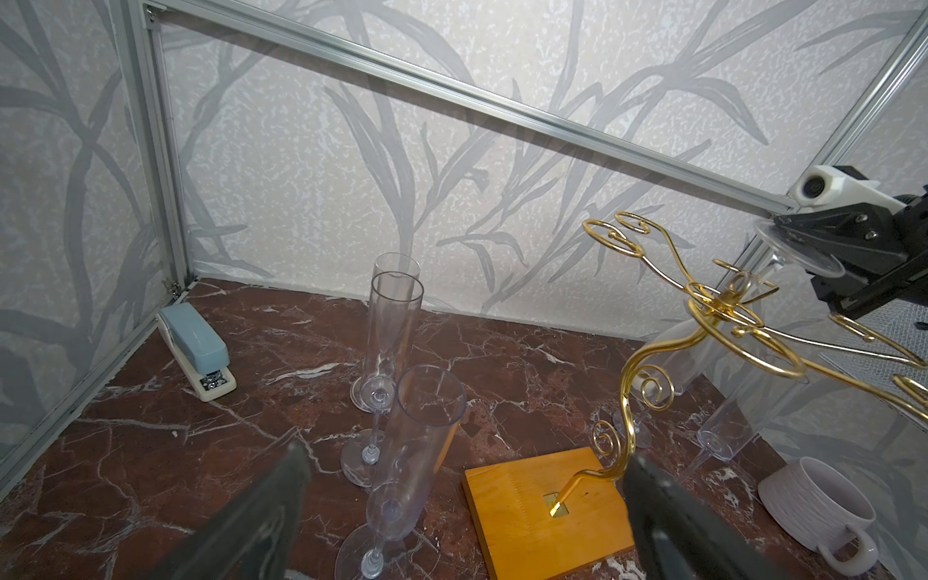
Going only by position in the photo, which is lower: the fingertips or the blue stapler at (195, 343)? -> The fingertips are lower in the photo.
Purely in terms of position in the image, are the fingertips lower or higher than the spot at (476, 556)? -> The fingertips are higher in the image.
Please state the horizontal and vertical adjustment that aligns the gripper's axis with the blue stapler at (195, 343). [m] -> Move 0.323 meters left and 0.146 meters down.
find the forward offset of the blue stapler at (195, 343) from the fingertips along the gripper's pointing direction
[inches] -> That'd be 10.6 inches.
